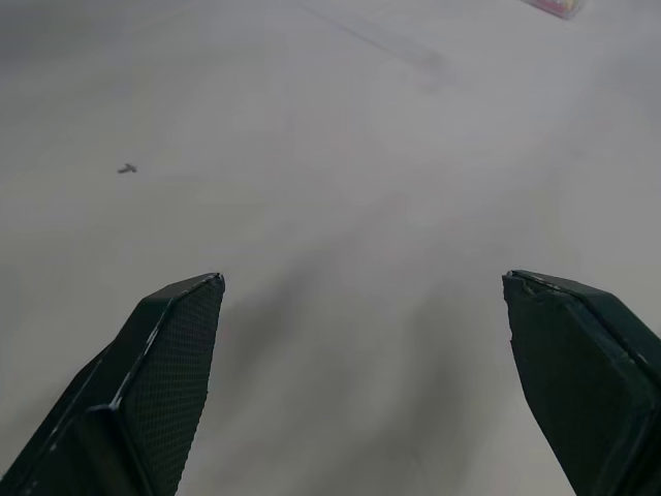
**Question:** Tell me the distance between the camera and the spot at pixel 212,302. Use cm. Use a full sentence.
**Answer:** From the lens, the spot at pixel 212,302 is about 9.4 cm away.

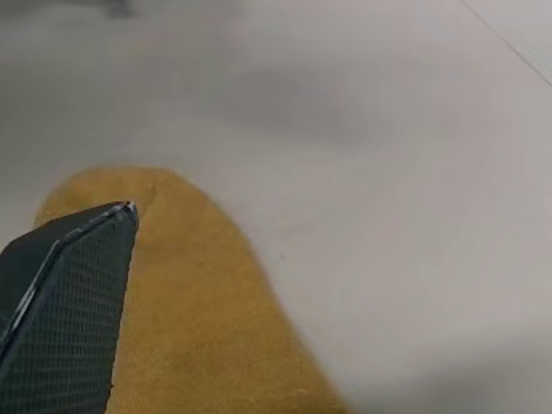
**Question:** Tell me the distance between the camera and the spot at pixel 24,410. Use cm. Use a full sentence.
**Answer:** From the lens, the spot at pixel 24,410 is about 6.5 cm away.

